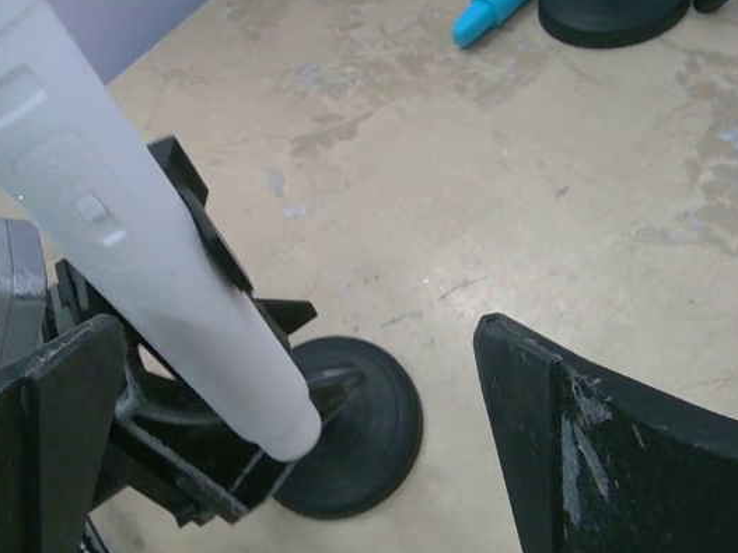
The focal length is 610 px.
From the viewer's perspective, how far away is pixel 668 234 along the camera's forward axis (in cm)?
38.4

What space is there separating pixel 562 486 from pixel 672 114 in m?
0.393

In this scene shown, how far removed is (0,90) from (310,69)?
1.464ft

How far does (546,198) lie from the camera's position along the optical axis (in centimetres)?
41.9

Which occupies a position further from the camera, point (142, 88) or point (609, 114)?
point (142, 88)

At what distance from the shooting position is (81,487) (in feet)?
0.387

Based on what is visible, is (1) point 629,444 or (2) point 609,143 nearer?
(1) point 629,444

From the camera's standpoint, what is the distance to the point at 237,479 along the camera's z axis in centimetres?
24.6

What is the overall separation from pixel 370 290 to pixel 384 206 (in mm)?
70

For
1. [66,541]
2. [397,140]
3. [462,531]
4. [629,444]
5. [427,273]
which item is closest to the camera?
[629,444]

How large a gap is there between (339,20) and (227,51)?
11.9 cm

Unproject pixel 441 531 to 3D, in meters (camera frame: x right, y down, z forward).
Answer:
(0.037, 0.134, 0.328)

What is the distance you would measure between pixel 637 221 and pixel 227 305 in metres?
0.294

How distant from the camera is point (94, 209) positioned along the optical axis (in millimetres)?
158

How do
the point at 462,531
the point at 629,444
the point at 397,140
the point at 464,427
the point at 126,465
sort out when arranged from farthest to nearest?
the point at 397,140 > the point at 464,427 > the point at 462,531 > the point at 126,465 > the point at 629,444

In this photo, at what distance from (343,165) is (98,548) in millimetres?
318

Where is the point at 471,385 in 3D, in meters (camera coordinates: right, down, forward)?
(0.058, 0.064, 0.365)

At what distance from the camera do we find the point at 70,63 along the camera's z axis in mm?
145

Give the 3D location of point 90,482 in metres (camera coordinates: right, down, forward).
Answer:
(-0.058, 0.043, 0.121)

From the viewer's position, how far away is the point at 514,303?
385mm

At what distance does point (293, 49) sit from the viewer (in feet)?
1.888

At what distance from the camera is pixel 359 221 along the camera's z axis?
448mm

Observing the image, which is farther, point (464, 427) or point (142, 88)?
point (142, 88)
